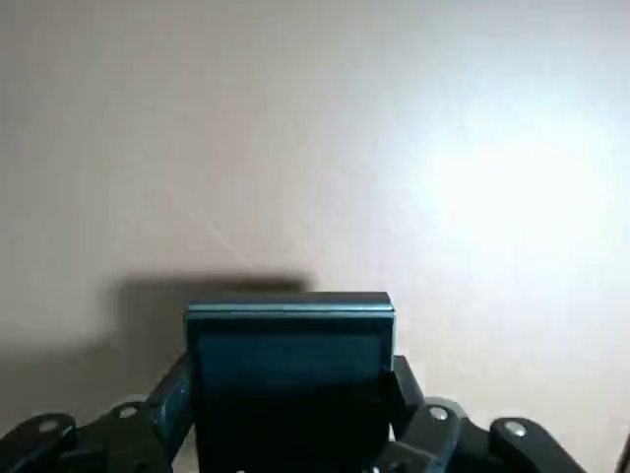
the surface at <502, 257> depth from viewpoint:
18.3 cm
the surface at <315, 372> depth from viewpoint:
13.4 cm
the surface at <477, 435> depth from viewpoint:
10.0 cm
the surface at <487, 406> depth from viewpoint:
19.8 cm
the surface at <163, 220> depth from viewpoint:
17.8 cm
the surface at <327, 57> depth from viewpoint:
16.5 cm
